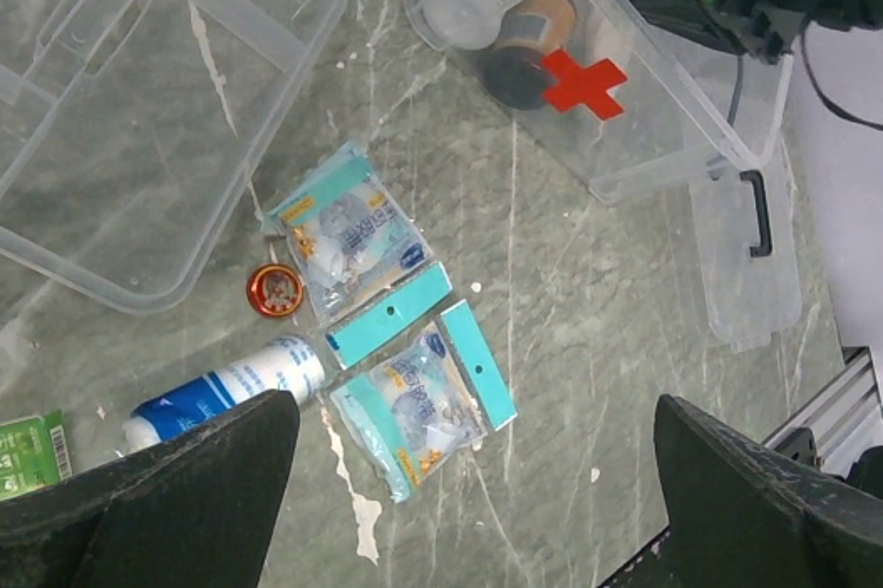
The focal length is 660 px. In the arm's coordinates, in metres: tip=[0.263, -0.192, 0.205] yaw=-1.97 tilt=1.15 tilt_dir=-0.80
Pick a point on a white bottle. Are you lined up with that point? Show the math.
White bottle: pixel (287, 366)
Where the gripper would land if lowered straight down: (224, 413)
Offset right in the image ≈ 0.016 m
Offset up in the image ≈ 0.021 m
Image right, in the arm's axes = (cos(yaw), sin(yaw)) = (cos(-1.97), sin(-1.97)) = (-0.389, -0.921)
Image up, in the arm's axes = (-sin(yaw), cos(yaw)) = (0.921, -0.389)
Move = offset right * image right + offset up * image up = 0.016 * (-0.389, -0.921) + 0.021 * (0.921, -0.389) = (0.013, -0.023) m
Goal = tip + move = (0.263, -0.192) + (0.013, -0.023) = (0.276, -0.215) m
Length of the move = sqrt(0.013^2 + (-0.023)^2) = 0.026 m
Lined up (within 0.02 m)? 0.026 >= 0.02, so no
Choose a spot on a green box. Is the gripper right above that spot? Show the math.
Green box: pixel (19, 458)
Where the gripper would land if lowered straight down: (224, 413)
Offset right in the image ≈ -0.078 m
Offset up in the image ≈ -0.016 m
Image right, in the arm's axes = (cos(yaw), sin(yaw)) = (cos(-1.97), sin(-1.97)) = (-0.389, -0.921)
Image up, in the arm's axes = (-sin(yaw), cos(yaw)) = (0.921, -0.389)
Move = offset right * image right + offset up * image up = -0.078 * (-0.389, -0.921) + (-0.016) * (0.921, -0.389) = (0.016, 0.078) m
Goal = tip + move = (0.263, -0.192) + (0.016, 0.078) = (0.279, -0.114) m
Length of the move = sqrt(0.016^2 + 0.078^2) = 0.080 m
Lined up (within 0.02 m)? 0.080 >= 0.02, so no
